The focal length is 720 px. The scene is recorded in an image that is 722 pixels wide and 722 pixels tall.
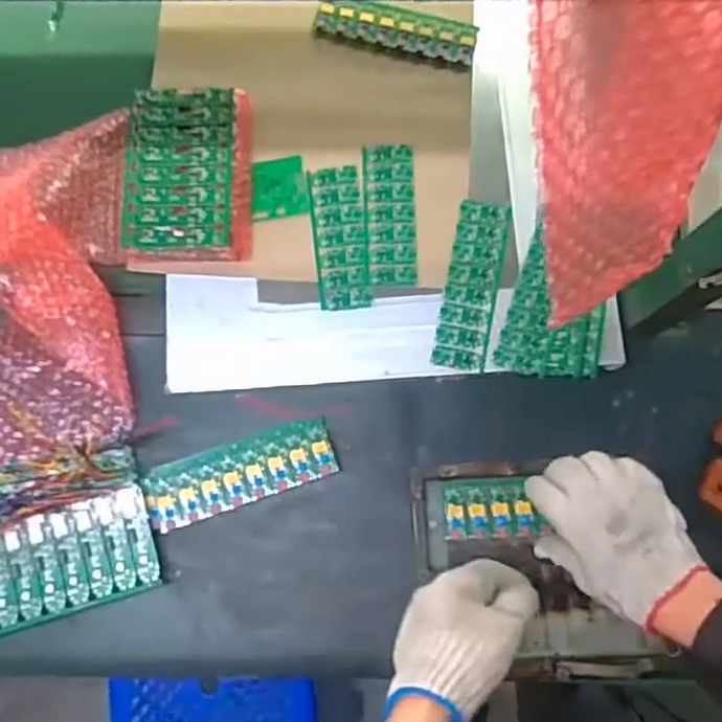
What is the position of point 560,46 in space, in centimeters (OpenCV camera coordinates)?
(7.3, -11.6, 26.6)

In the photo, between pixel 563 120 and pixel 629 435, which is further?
pixel 629 435

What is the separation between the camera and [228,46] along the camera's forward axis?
2.330 ft

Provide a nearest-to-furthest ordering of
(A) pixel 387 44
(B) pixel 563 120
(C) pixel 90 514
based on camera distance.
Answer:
(B) pixel 563 120, (C) pixel 90 514, (A) pixel 387 44

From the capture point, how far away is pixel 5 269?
655mm

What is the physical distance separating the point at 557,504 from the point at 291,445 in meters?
0.23

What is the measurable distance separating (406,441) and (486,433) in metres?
0.07

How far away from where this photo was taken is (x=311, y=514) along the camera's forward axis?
2.102ft

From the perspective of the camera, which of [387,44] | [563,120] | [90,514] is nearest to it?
[563,120]

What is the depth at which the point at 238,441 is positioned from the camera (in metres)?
0.65

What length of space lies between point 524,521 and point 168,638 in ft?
1.07

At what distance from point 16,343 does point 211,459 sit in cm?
21.5

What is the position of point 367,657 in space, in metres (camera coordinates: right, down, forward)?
(0.006, 0.255, 0.622)

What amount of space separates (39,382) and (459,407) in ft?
1.27

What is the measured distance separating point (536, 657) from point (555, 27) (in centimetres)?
51.8

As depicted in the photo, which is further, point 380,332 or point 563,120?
point 380,332

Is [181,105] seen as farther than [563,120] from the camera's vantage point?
Yes

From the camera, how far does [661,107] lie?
0.29m

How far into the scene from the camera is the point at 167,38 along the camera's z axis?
0.71 metres

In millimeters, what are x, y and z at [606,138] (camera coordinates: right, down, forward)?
(104, -95, 307)

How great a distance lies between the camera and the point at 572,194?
0.32 m

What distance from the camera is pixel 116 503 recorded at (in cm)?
62.7

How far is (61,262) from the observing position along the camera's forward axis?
651 millimetres
